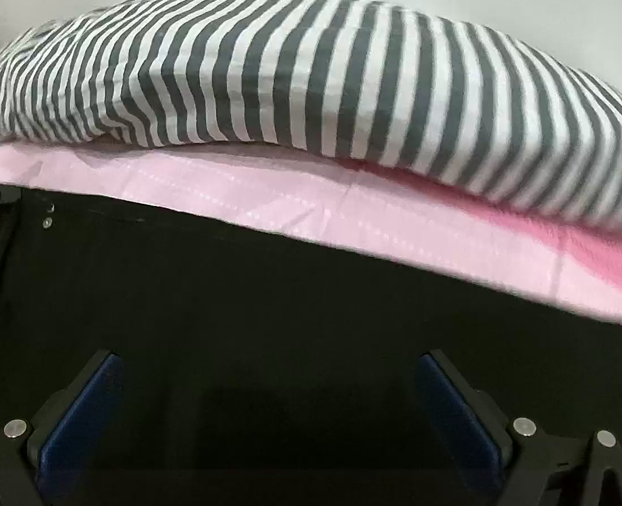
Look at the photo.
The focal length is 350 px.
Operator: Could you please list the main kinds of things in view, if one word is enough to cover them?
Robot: Bedding
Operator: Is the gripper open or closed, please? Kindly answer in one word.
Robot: Open
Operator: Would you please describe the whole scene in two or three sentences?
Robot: A puffy piece of fabric with grey and white stripes lies across the top of the view, with light pink and brighter pink fabric beneath it. Below that is a large, dark, nearly black area. Two gripper fingers with dark blue pads are visible near the bottom, spread apart with nothing between them.
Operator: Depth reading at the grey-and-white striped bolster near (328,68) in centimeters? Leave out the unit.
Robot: 15.6
